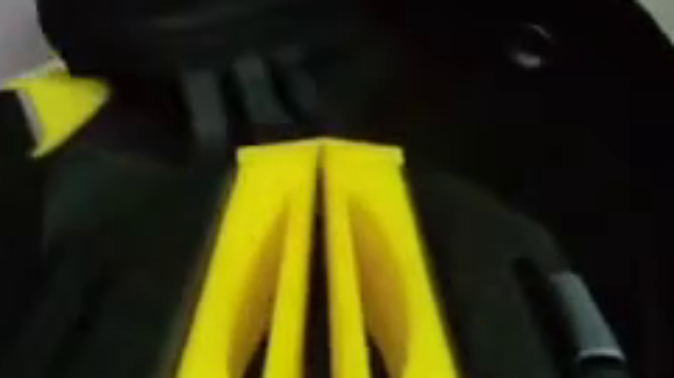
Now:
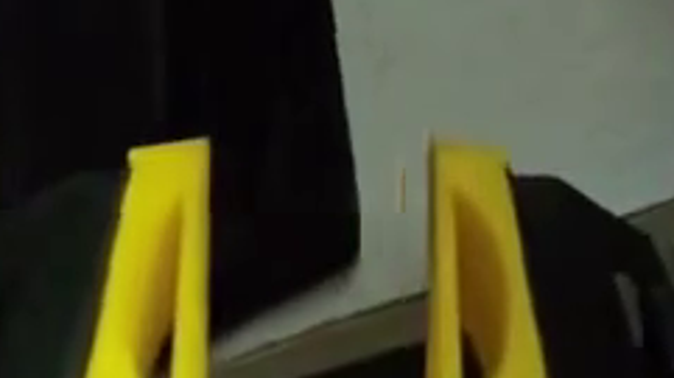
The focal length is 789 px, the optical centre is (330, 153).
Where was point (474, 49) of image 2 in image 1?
out of view
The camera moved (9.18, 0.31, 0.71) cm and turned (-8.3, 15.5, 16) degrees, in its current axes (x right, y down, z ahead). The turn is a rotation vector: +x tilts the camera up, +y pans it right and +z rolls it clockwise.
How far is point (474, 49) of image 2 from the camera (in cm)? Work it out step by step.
Match in image 1: out of view, so can't triangulate
Depth by eye: about 27.5 cm
